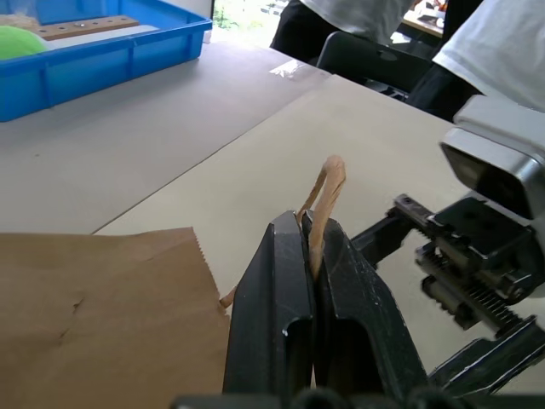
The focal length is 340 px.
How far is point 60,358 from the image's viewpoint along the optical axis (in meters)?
0.175

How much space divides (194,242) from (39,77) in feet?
0.780

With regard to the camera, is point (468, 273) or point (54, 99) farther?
point (54, 99)

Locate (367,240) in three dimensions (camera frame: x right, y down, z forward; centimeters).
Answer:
(5.2, 1.9, 18.8)

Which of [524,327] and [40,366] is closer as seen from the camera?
[524,327]

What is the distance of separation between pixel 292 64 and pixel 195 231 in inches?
19.78

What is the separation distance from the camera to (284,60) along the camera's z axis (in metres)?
0.668

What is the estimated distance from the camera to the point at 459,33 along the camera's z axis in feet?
2.366

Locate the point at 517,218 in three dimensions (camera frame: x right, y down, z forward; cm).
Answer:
(11.2, 0.6, 15.4)

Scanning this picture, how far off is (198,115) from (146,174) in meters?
0.138

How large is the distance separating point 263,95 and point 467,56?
0.479m

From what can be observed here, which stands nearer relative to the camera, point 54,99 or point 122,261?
point 122,261

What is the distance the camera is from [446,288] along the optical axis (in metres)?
0.172

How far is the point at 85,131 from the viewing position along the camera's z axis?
13.42 inches

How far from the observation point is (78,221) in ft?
0.828

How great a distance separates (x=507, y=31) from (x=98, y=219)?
780mm

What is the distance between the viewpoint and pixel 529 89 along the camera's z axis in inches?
25.35

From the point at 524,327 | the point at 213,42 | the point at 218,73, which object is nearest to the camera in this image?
the point at 524,327

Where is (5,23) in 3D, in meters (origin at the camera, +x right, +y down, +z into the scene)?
(-0.324, -0.221, 0.399)

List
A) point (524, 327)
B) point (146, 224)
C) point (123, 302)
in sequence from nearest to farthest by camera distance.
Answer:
point (524, 327) < point (123, 302) < point (146, 224)

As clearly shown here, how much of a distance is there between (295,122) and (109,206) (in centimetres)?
28.0

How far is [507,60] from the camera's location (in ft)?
2.129

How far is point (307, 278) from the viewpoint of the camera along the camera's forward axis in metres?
0.066
